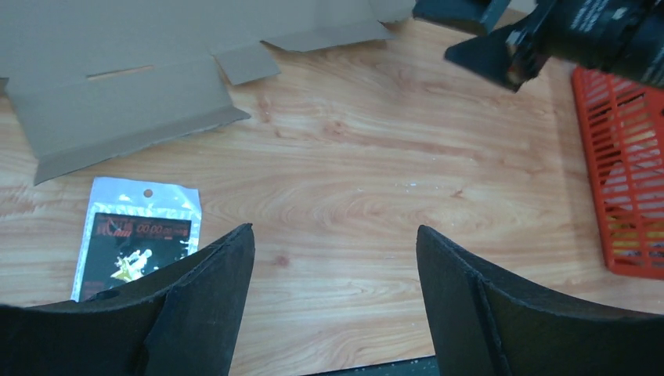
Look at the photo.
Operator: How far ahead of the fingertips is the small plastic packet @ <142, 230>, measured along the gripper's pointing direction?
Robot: The small plastic packet @ <142, 230>: 8.5 centimeters.
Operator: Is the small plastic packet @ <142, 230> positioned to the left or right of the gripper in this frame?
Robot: Confirmed: left.
